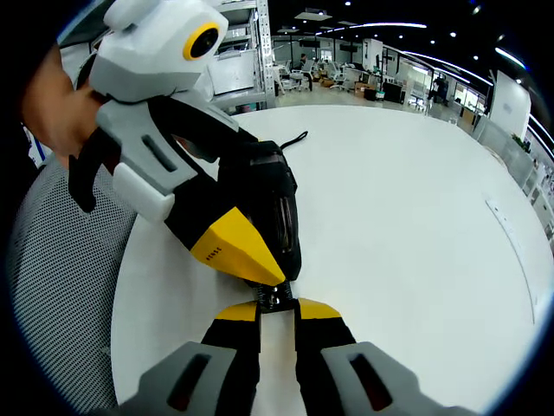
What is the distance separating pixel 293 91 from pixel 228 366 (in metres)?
4.764

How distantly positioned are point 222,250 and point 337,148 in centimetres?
24.7

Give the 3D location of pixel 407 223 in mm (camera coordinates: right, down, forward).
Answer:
(135, 9, 161)

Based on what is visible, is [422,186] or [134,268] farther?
[422,186]

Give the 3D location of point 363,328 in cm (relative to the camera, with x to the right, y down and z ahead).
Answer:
(6.0, 8.2, 10.3)

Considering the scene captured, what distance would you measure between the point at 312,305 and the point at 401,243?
0.114 metres

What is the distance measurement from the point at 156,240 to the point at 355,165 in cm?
26.6

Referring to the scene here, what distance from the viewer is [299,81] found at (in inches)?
140.75

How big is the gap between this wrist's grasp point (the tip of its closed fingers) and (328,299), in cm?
3.2

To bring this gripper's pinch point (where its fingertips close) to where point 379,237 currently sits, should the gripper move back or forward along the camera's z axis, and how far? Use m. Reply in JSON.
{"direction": "forward", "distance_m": 0.028}

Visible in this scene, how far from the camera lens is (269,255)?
0.091 metres

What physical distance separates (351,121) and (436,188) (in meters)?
0.238

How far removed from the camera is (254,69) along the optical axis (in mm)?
817

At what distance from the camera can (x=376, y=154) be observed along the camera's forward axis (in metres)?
0.250

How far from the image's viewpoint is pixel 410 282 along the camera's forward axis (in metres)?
0.120

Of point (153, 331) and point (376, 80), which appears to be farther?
point (376, 80)

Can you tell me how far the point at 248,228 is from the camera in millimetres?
86

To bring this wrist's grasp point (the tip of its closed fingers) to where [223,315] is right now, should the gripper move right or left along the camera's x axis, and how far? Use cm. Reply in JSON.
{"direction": "left", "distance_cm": 3.3}

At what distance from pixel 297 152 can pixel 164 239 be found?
21.3 centimetres

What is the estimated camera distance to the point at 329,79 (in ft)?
12.294

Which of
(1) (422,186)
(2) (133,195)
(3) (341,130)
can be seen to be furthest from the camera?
(3) (341,130)

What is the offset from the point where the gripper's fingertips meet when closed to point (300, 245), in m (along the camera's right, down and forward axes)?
(0.014, -0.035, 0.030)

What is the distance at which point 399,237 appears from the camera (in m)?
0.151

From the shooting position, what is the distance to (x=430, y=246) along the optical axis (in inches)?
5.45

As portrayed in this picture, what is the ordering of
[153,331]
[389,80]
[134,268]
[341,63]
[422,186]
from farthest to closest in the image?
[341,63] → [389,80] → [422,186] → [134,268] → [153,331]

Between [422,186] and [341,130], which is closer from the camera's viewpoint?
[422,186]

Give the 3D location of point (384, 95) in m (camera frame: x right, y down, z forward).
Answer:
(2.552, -2.886, 3.223)
